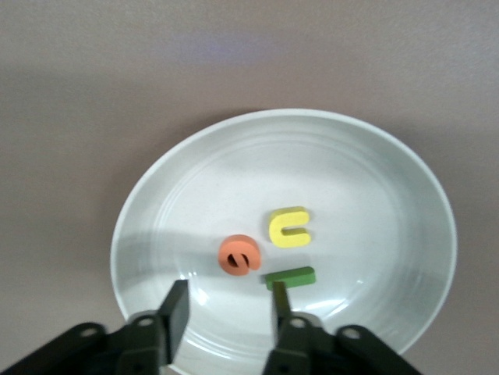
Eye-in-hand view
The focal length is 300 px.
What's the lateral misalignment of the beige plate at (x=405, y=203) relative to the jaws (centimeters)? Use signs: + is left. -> -9.8
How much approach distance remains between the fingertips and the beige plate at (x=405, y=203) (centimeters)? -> 1.1
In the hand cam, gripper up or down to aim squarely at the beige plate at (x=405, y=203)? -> up
